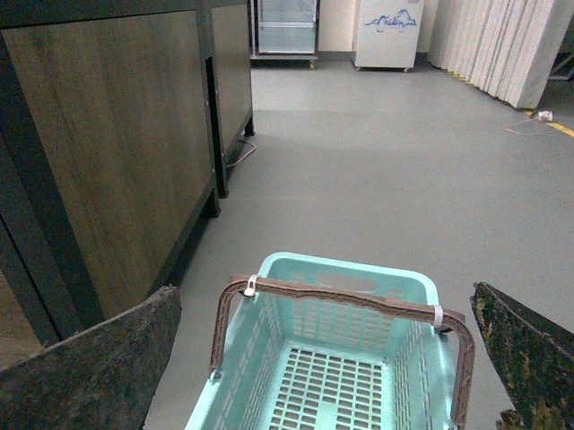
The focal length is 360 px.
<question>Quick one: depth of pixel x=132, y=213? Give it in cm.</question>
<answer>58.3</answer>
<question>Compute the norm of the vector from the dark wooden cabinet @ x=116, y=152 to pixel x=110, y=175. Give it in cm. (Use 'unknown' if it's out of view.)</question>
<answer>3.7</answer>
